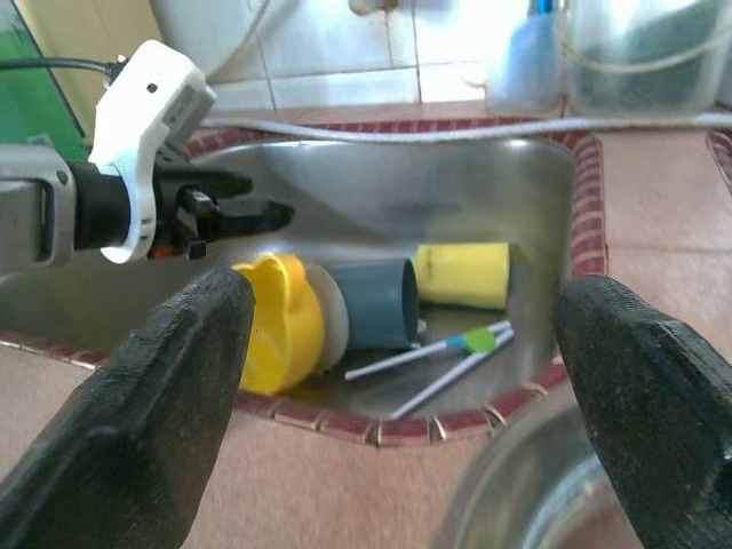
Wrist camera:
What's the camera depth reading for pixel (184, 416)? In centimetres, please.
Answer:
6.7cm.
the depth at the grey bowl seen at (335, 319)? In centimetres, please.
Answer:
37.8cm.
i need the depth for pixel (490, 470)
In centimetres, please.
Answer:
11.5cm.
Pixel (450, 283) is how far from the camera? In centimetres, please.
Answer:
43.9cm.
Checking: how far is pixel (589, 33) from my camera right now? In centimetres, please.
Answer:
32.4cm.
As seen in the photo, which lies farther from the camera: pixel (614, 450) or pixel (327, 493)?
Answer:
Pixel (327, 493).
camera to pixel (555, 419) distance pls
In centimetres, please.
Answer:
12.3cm.
